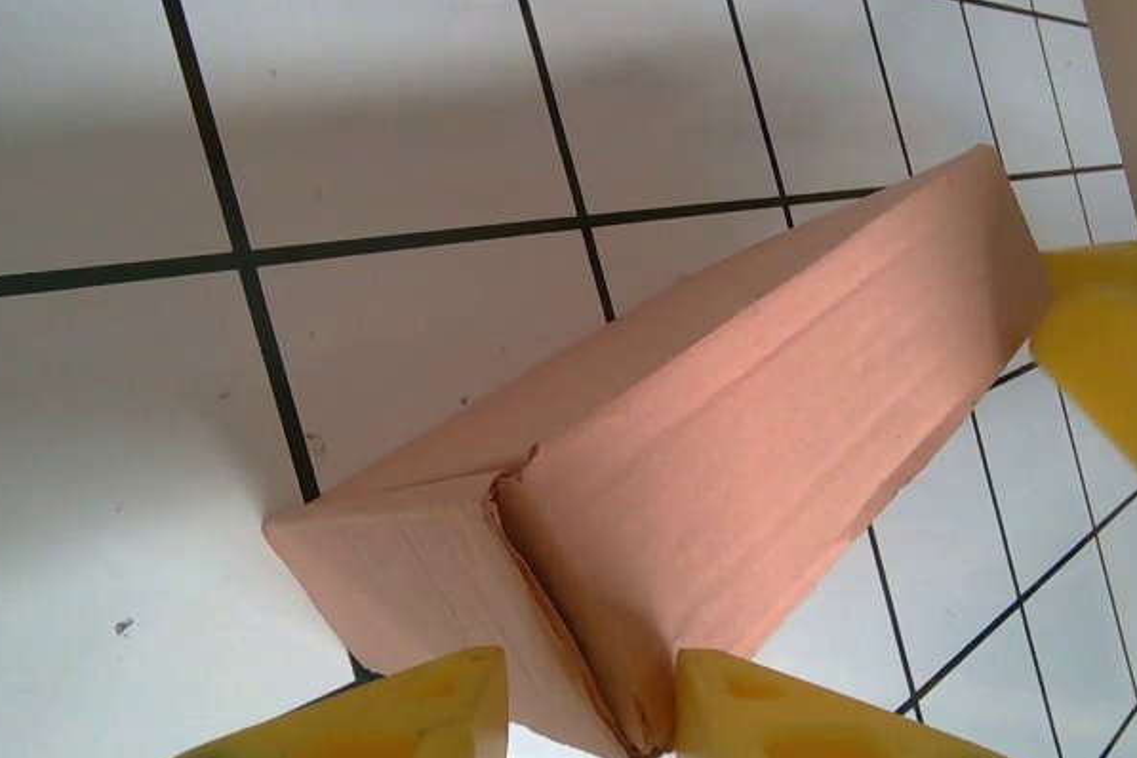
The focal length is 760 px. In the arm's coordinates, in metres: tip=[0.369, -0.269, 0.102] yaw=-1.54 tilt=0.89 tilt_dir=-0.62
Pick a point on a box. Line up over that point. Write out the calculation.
Box: at (732, 446)
Where the gripper would land: (588, 686)
Offset right in the picture ≈ 0.018 m
Offset up in the picture ≈ 0.030 m
Picture right, in the arm's axes = (cos(yaw), sin(yaw)) = (cos(-1.54), sin(-1.54)) = (0.031, -1.000)
Picture up, in the arm's axes = (-sin(yaw), cos(yaw)) = (1.000, 0.031)
Move = offset right × picture right + offset up × picture up = 0.018 × (0.031, -1.000) + 0.030 × (1.000, 0.031) = (0.031, -0.017) m
Target = tip + move = (0.369, -0.269) + (0.031, -0.017) = (0.400, -0.286) m
Length of the move = √(0.031² + (-0.017)²) = 0.035 m
Lined up already (within 0.02 m)? 0.035 ≥ 0.02, so no
